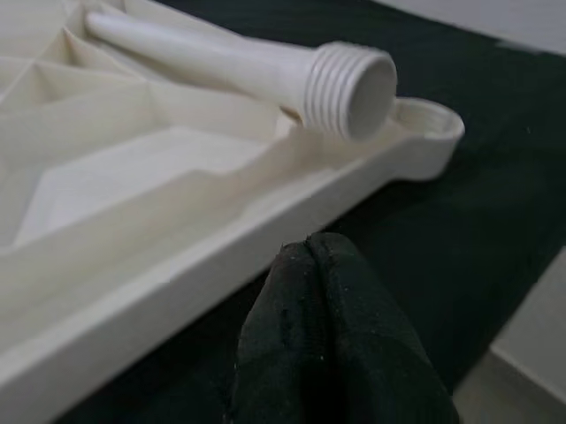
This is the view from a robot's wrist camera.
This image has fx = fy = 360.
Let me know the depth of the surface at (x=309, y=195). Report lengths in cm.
16.8

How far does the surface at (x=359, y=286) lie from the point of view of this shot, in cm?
7.0

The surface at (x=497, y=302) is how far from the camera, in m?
0.172

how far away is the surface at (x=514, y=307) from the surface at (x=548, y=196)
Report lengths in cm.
9.9

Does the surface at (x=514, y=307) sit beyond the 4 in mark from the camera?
yep

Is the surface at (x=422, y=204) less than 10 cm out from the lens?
nope

